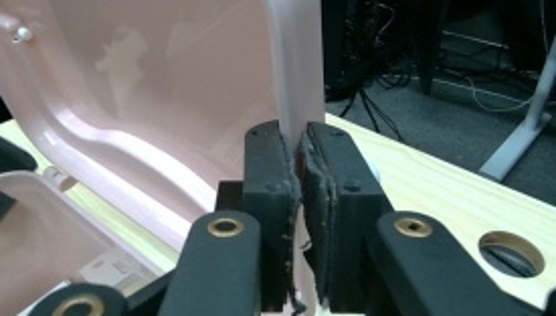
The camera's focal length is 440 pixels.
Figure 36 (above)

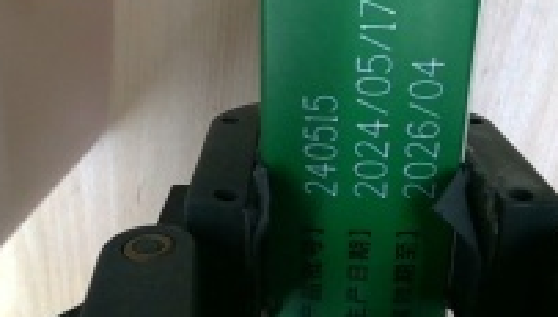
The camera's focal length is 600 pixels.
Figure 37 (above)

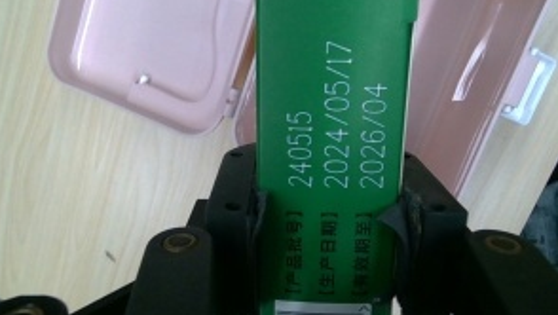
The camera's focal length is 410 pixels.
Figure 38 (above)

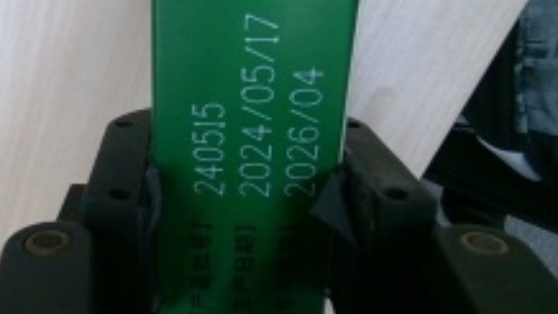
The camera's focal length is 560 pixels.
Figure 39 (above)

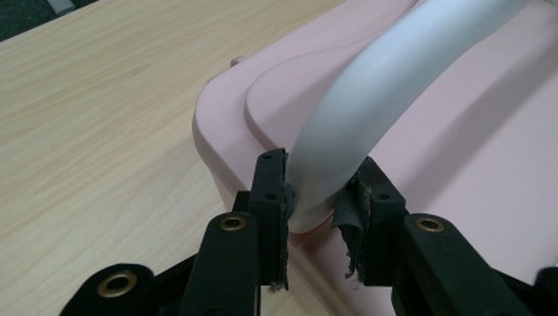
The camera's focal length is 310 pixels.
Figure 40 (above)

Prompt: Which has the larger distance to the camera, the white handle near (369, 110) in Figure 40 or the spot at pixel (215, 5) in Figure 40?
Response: the spot at pixel (215, 5) in Figure 40

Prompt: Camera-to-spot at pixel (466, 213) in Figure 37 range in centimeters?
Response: 8.6 centimeters

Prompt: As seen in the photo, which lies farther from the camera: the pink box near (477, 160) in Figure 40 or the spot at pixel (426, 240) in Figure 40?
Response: the pink box near (477, 160) in Figure 40

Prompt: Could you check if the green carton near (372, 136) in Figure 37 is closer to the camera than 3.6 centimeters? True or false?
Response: false

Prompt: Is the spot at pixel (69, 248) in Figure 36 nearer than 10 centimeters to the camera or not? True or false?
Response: false

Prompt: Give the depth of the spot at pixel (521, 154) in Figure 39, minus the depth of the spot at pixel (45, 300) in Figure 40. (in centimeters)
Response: 12.4 centimeters

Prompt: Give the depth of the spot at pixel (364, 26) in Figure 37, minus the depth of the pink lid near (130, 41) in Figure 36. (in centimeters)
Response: -11.9 centimeters

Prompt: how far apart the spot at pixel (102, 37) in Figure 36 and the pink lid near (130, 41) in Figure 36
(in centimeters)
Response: 2.2 centimeters

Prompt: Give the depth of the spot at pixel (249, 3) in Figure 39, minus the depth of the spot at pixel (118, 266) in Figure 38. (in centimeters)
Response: -37.8 centimeters

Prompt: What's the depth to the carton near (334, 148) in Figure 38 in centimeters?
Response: 8.1 centimeters

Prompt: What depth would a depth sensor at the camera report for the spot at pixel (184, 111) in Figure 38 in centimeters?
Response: 30.5 centimeters

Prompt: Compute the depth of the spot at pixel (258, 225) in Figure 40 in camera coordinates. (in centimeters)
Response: 7.8 centimeters

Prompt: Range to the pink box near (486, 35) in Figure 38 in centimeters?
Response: 36.0 centimeters

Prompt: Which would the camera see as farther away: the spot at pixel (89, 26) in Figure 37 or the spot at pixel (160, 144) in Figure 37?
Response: the spot at pixel (160, 144) in Figure 37

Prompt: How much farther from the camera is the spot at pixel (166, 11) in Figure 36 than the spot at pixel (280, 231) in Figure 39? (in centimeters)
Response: 8.0 centimeters

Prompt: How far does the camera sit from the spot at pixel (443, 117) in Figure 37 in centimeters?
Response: 8.5 centimeters

